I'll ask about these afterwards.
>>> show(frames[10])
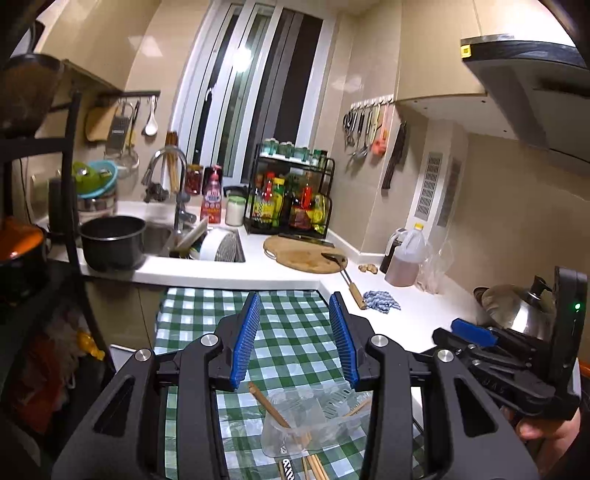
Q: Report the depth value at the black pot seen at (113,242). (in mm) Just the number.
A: 432
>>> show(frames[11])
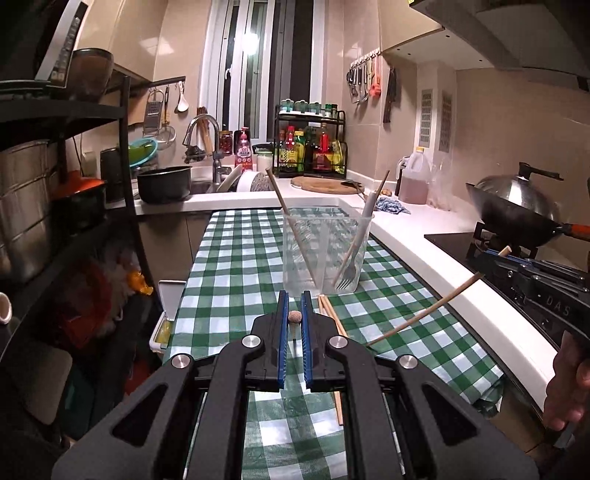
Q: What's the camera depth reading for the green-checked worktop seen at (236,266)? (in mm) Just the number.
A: 481
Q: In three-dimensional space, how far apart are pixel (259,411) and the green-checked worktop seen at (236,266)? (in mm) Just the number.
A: 323
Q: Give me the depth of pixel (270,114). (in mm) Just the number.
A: 1267
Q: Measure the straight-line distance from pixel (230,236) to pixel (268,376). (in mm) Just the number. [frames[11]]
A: 587
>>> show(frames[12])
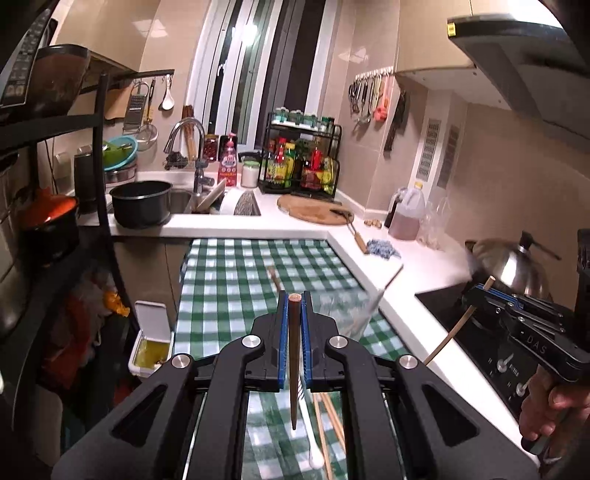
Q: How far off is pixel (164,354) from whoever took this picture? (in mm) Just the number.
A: 778
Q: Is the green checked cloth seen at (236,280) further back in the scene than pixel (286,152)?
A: Nope.
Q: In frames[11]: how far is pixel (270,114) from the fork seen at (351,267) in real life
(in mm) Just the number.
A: 1236
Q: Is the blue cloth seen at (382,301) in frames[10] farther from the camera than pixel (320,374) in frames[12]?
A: Yep.
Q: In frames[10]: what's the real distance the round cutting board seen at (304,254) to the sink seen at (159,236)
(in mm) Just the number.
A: 623
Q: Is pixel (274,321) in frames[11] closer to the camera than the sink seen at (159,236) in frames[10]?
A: Yep.
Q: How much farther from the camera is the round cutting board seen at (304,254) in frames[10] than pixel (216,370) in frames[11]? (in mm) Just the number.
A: 823
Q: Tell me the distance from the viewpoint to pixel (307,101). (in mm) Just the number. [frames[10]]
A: 1122
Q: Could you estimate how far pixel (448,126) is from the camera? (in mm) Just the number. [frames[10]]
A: 692
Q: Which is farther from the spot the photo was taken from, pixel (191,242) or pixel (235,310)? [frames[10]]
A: pixel (191,242)
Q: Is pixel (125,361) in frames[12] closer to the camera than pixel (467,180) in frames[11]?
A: Yep.
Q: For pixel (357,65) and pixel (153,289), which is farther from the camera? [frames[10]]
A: pixel (357,65)
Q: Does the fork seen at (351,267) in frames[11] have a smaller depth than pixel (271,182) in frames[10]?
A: Yep.
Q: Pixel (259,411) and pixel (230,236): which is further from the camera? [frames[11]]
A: pixel (230,236)
